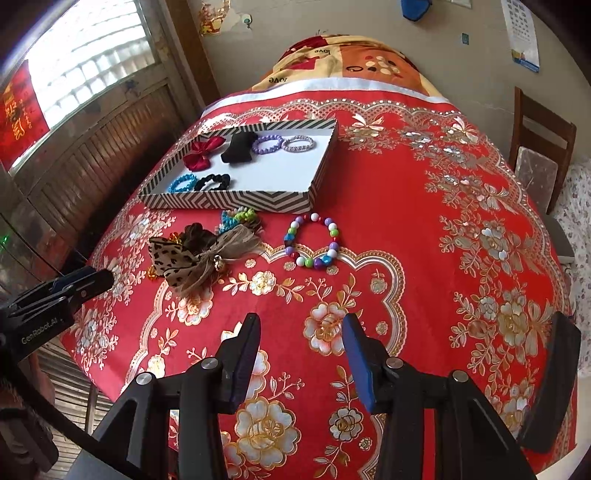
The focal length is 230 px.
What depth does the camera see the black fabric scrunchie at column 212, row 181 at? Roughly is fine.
36 centimetres
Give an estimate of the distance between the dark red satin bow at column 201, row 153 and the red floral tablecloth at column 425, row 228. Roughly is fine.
44 centimetres
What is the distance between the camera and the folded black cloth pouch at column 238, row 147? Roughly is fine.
37 centimetres
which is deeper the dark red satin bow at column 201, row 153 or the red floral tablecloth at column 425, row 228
The dark red satin bow
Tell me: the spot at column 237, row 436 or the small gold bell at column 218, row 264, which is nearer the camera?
The spot at column 237, row 436
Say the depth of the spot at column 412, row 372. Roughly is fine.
7 centimetres
